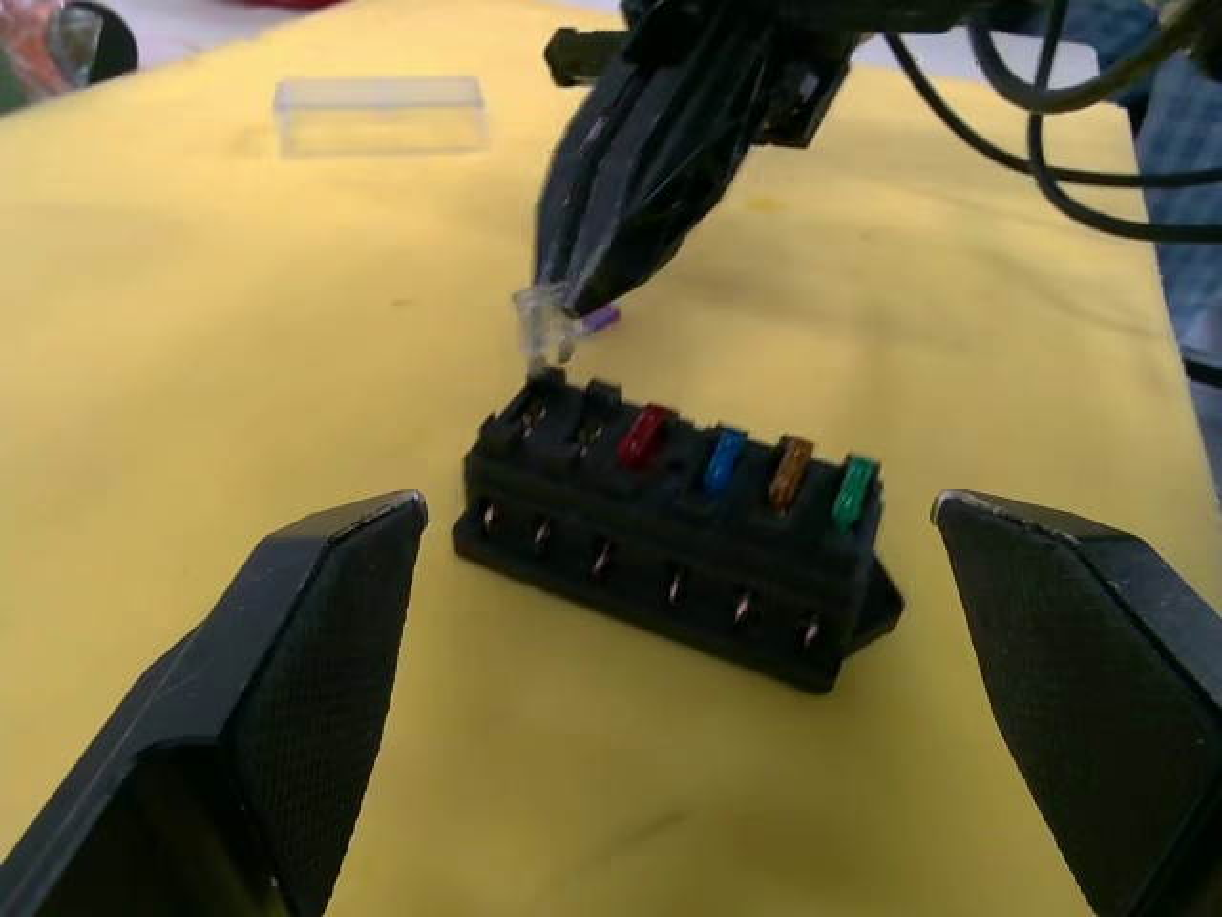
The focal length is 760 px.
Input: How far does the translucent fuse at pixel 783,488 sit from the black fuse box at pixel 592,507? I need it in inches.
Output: 1.6 inches.
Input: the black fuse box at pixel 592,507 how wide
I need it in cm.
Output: 4.9 centimeters.
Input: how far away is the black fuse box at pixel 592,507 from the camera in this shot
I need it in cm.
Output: 16.9 centimeters.
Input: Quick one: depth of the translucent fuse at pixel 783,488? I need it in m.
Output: 0.161 meters.
